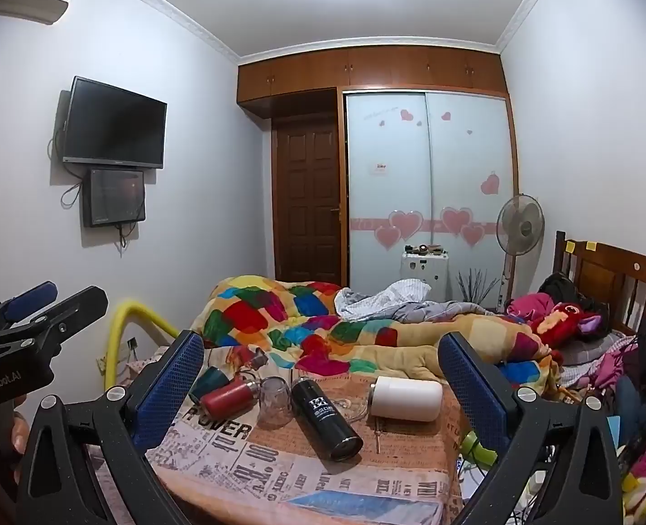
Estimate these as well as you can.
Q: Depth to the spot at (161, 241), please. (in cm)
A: approximately 159.0 cm
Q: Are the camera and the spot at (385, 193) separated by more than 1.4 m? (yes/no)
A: yes
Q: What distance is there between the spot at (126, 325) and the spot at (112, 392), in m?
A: approximately 1.647 m
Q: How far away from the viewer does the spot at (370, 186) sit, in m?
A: approximately 2.273 m
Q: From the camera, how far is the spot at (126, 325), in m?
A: approximately 1.288 m
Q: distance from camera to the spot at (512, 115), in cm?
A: approximately 178.1 cm
